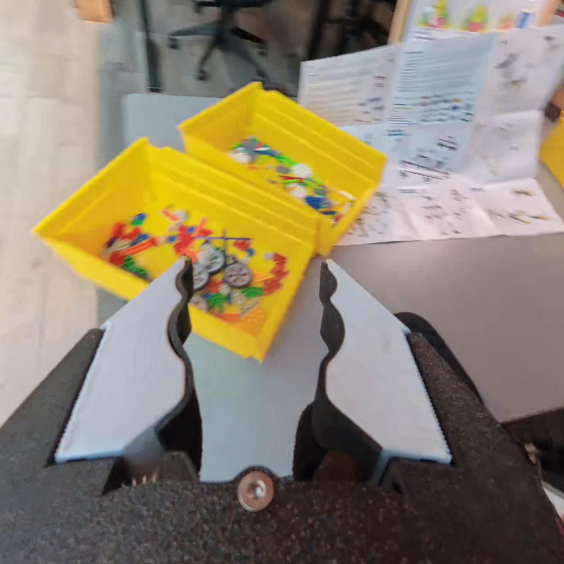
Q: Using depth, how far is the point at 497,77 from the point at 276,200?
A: 0.569 m
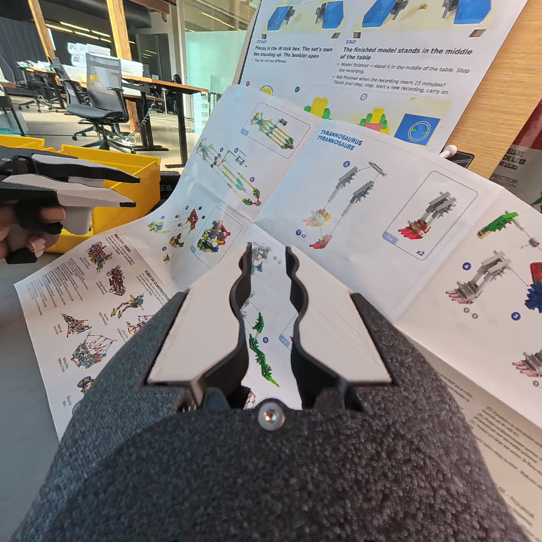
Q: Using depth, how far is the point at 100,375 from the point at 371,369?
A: 0.078 m
